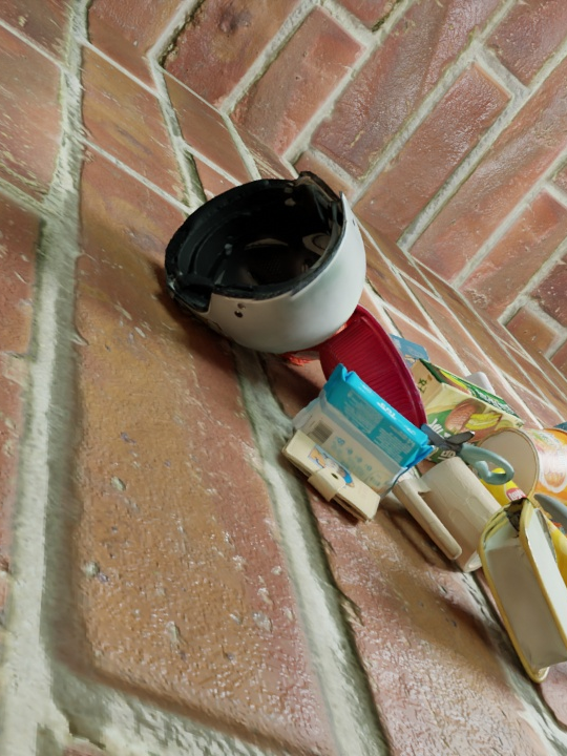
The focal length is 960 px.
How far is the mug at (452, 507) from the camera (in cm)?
107.1
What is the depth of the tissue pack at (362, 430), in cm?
106.0
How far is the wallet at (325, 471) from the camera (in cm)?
99.1
